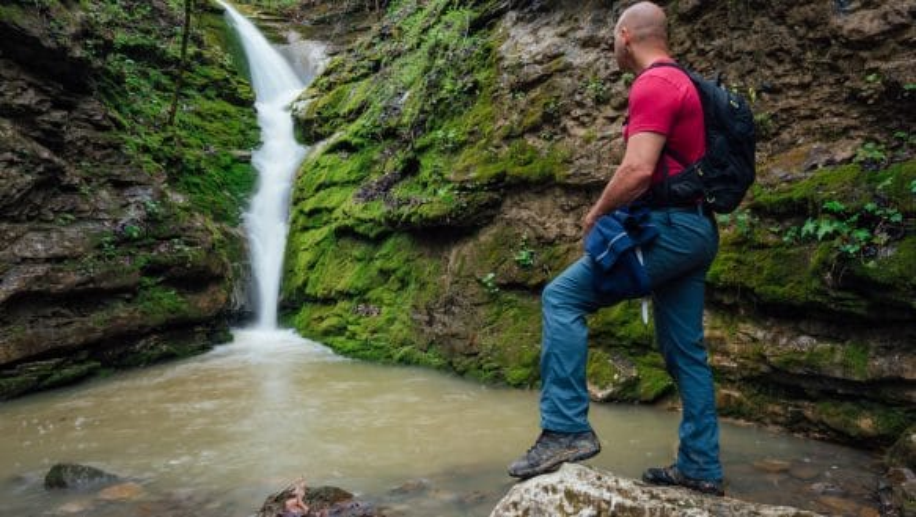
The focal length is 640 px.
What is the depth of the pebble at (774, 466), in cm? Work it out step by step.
Edge pixels: (754, 463), (790, 467)
Physical size ≈ 21.8 cm
Size in the image = √((790 - 754)² + (467 - 463)²) = 36 px
Distance = focal length × physical size / size in the image = 640 × 21.8 / 36 = 387.6 cm
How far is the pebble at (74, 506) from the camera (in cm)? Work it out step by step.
Edge pixels: (55, 509), (93, 505)
Physical size ≈ 20.9 cm
Size in the image = √((93 - 55)² + (509 - 505)²) = 38 px
Distance = focal length × physical size / size in the image = 640 × 20.9 / 38 = 352.0 cm
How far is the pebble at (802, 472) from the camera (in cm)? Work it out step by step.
Edge pixels: (788, 469), (820, 473)
Physical size ≈ 18.5 cm
Size in the image = √((820 - 788)² + (473 - 469)²) = 32 px
Distance = focal length × physical size / size in the image = 640 × 18.5 / 32 = 370.0 cm
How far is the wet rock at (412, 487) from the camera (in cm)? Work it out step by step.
Edge pixels: (390, 489), (430, 485)
Physical size ≈ 23.4 cm
Size in the image = √((430 - 390)² + (489 - 485)²) = 40 px
Distance = focal length × physical size / size in the image = 640 × 23.4 / 40 = 374.4 cm
